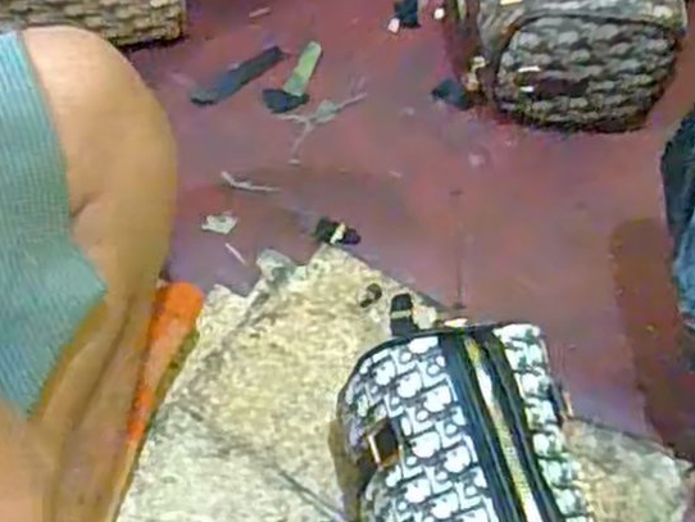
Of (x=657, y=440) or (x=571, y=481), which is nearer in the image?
(x=571, y=481)

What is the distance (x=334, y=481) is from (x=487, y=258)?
0.223 metres

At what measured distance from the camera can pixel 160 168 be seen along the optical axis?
518 millimetres

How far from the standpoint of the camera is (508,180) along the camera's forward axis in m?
0.775

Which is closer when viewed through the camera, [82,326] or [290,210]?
[82,326]

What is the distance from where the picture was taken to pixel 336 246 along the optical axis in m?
0.712

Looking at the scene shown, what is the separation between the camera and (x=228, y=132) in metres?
0.764

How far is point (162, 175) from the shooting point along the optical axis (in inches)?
20.44

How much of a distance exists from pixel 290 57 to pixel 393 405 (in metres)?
0.402

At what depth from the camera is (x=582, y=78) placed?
2.454 ft

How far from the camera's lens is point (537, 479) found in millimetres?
468

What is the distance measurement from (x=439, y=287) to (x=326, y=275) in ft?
0.282

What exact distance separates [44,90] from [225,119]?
12.59 inches

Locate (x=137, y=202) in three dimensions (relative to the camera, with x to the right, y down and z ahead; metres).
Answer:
(-0.115, -0.032, 0.504)

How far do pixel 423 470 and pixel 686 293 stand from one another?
23.1 centimetres

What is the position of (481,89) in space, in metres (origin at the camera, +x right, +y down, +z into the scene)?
(0.110, -0.141, 0.784)

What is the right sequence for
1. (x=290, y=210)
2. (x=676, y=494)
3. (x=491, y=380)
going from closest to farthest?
(x=491, y=380)
(x=676, y=494)
(x=290, y=210)

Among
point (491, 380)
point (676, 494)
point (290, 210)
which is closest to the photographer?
point (491, 380)

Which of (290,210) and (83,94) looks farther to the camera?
(290,210)

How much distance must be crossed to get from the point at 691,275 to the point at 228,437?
0.320m

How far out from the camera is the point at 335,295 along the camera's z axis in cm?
69.2

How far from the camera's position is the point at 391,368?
519 mm

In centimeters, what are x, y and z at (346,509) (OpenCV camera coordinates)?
(-0.1, 16.3, 60.0)
